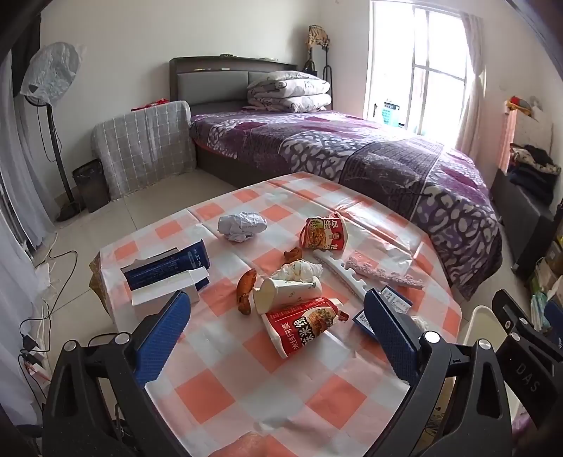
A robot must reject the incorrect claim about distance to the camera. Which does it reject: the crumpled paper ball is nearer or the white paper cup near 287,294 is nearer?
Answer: the crumpled paper ball is nearer
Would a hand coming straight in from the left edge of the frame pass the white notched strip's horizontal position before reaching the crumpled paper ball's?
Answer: no
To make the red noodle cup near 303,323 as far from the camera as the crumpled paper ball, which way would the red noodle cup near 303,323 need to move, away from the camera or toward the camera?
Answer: away from the camera
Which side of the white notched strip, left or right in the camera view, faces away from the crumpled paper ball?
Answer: right
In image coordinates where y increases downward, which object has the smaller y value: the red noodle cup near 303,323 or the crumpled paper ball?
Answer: the crumpled paper ball
